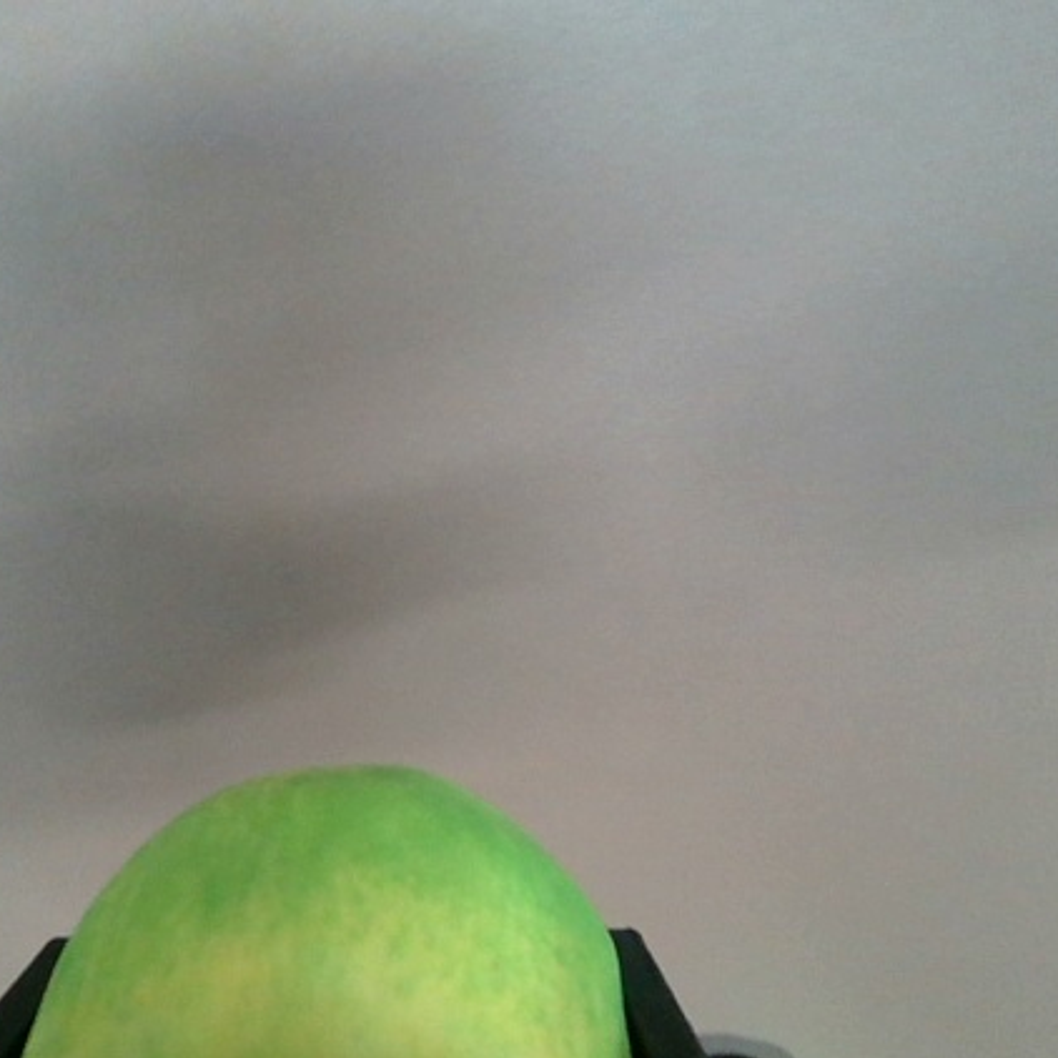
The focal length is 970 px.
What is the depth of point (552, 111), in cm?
24.5
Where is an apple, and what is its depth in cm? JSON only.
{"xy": [339, 989], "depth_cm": 9.9}
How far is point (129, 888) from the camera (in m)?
0.121
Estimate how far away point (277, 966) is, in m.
0.101
